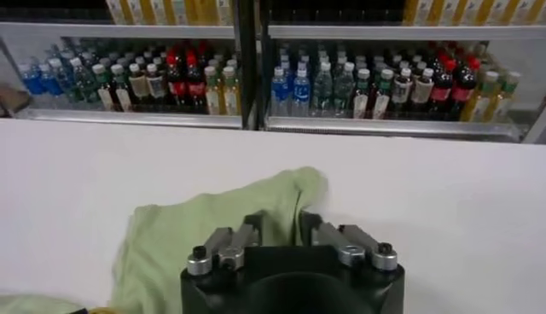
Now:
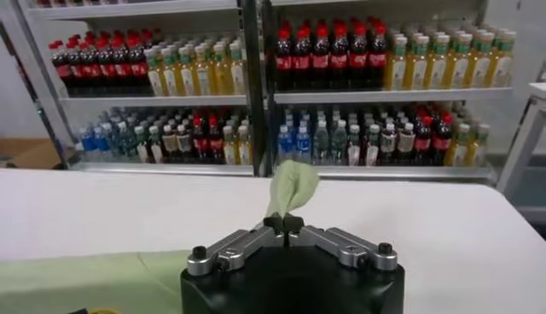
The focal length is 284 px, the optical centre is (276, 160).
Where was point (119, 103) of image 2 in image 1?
[69, 32]
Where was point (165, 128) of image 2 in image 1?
[132, 67]
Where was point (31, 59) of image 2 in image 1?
out of view
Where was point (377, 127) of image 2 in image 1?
[390, 72]
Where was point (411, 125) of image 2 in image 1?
[431, 71]
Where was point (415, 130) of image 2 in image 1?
[434, 77]
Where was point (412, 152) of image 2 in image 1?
[427, 103]
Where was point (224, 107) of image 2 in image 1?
[206, 41]
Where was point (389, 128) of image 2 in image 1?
[404, 74]
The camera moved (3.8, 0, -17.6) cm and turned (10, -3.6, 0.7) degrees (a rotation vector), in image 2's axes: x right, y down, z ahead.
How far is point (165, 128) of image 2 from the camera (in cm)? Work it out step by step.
Same point in image 1: (132, 67)
Lens distortion: small
With the camera's turn undone = (132, 67) rotated by (-10, 3.6, -0.7) degrees = (158, 123)
Parallax in x = 158 - 165 = -7 px, too small to triangulate
Estimated depth ≈ 129.2 cm
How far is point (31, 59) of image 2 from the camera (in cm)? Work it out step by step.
Same point in image 1: out of view, so can't triangulate
Estimated depth ≈ 117.9 cm
